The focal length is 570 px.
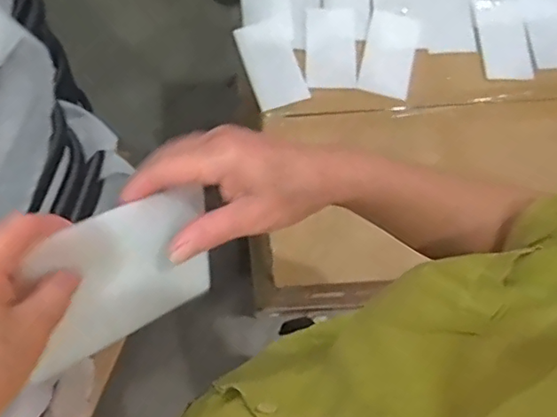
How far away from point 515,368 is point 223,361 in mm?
1168

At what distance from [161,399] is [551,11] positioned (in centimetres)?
108.8

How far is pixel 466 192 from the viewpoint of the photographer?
0.405m

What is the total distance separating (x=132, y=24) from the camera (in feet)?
5.289

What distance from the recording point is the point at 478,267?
29.6 cm

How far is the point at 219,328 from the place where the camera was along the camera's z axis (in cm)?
134.3

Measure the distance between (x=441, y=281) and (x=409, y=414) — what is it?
0.087 meters

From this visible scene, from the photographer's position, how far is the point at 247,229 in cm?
33.6

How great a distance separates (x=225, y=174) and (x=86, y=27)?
1.477 m

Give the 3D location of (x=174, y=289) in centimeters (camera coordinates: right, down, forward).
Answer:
(-6.9, 5.3, 37.4)

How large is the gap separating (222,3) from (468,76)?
89.7 centimetres

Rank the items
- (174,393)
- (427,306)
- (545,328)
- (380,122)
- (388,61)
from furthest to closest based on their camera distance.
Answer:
1. (174,393)
2. (388,61)
3. (380,122)
4. (427,306)
5. (545,328)

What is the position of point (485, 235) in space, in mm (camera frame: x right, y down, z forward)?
(140, 19, 398)

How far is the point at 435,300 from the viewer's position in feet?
0.979

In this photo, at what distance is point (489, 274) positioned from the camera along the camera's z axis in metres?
0.289

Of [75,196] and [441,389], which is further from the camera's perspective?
[75,196]

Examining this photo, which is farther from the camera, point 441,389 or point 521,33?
point 521,33

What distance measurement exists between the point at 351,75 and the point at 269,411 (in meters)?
0.708

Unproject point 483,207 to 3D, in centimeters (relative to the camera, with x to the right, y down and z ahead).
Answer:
(14.1, -0.1, 40.4)

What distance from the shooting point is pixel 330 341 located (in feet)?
1.607

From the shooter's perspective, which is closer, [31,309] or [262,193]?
[31,309]

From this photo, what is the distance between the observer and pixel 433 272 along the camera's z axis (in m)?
0.316

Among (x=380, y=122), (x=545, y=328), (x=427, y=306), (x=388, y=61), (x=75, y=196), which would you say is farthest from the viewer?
(x=388, y=61)
